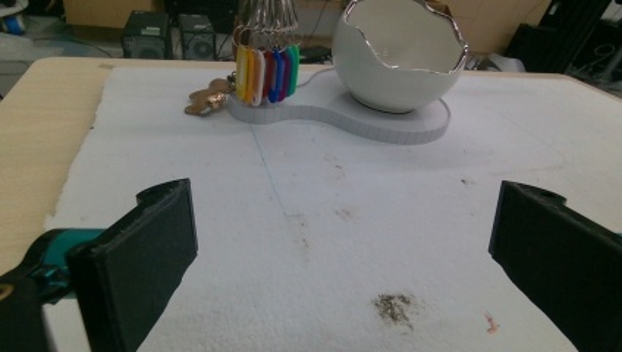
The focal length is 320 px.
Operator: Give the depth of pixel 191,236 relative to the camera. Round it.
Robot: 9 cm.
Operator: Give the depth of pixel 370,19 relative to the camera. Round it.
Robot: 34 cm.
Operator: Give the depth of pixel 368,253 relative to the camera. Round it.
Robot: 20 cm.
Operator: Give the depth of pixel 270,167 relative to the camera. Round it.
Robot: 25 cm.
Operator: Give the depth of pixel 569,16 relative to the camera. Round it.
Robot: 121 cm.
